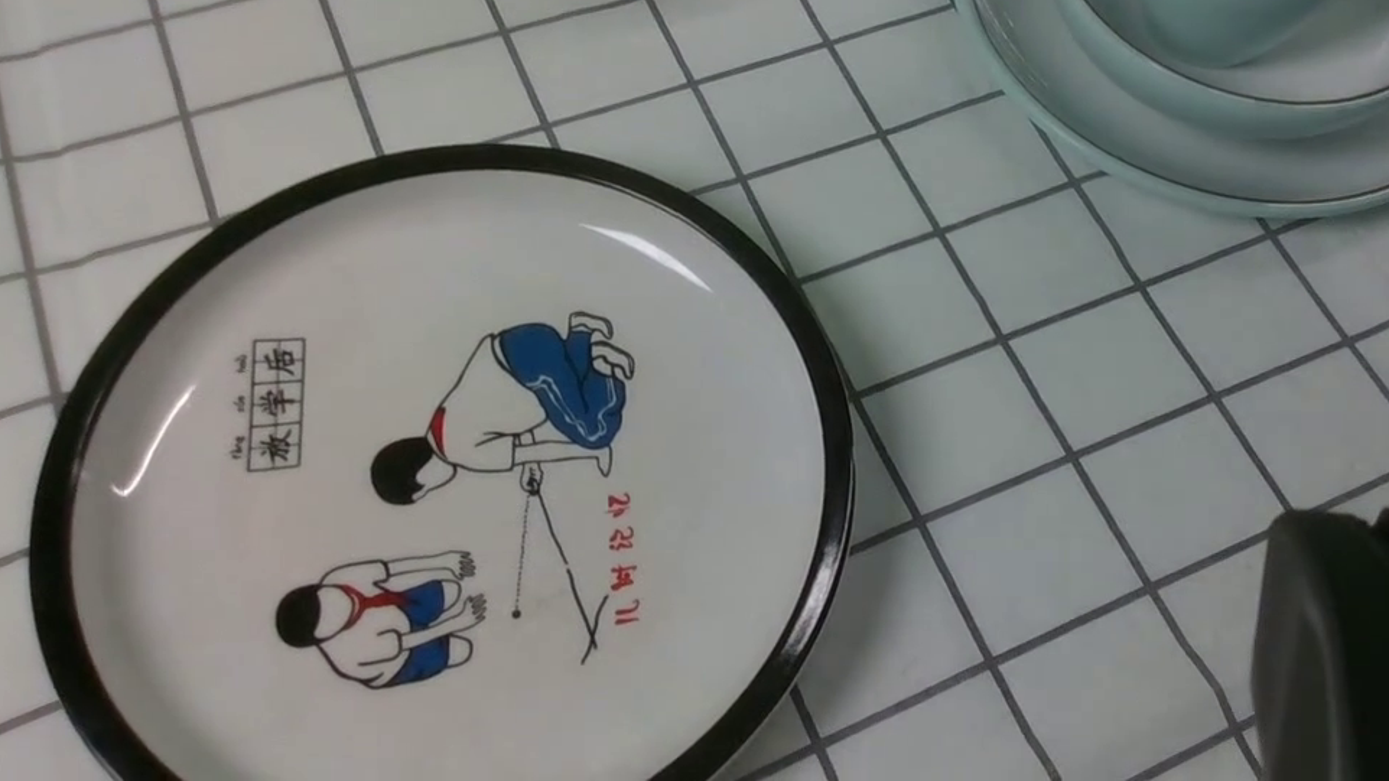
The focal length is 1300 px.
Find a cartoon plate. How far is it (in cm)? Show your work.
Pixel: (448, 487)
Edge pixels: (45, 463), (851, 463)
Apparent size = 851 - 45 = 806 px
True size ≈ 18.7 cm
Depth = focal length × true size / apparent size = 1300 × 18.7 / 806 = 30.2 cm
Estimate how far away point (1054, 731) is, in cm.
31.7
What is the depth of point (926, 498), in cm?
34.5
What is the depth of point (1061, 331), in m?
0.376
